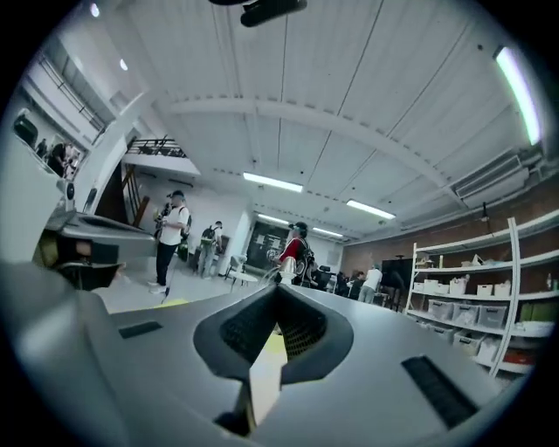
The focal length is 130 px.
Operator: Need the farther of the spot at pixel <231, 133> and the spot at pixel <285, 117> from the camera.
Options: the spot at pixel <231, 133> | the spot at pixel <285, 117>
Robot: the spot at pixel <231, 133>
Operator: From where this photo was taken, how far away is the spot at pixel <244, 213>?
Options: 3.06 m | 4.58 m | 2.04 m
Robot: 4.58 m
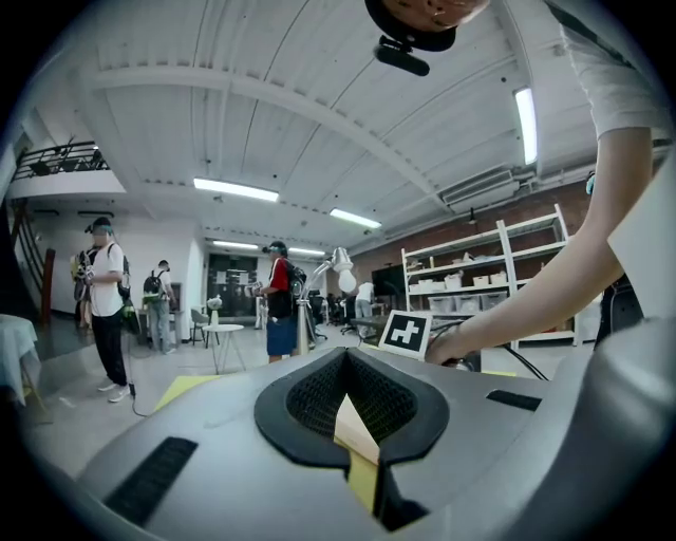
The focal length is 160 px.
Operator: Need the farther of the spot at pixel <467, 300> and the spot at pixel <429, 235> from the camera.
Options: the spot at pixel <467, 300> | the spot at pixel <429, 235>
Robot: the spot at pixel <429, 235>
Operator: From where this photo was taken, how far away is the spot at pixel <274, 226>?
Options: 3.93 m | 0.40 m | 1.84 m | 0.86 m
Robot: 3.93 m
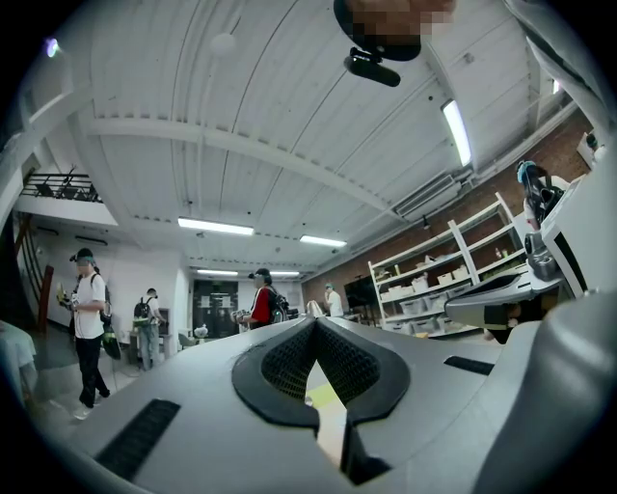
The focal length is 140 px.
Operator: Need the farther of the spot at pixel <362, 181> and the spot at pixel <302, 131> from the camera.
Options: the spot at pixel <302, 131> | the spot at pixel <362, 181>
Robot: the spot at pixel <362, 181>
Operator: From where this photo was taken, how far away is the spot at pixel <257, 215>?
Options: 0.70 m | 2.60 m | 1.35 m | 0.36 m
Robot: 2.60 m
